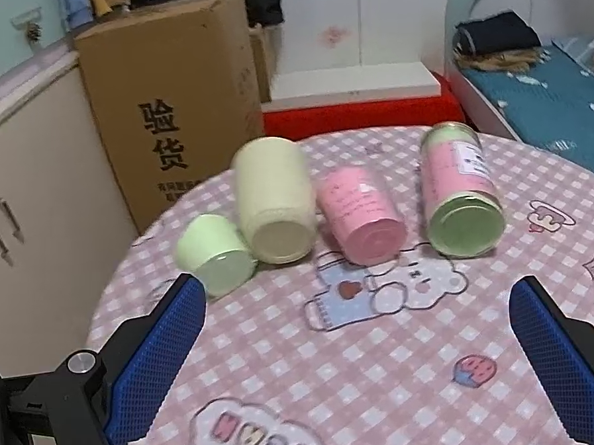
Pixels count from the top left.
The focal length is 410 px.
If the green cup located at (211, 250) were slid straight toward the pink cup located at (365, 223), would it move left or right across the image? Right.
In the camera image, the green cup located at (211, 250) is present on which side of the pink cup located at (365, 223): left or right? Left.
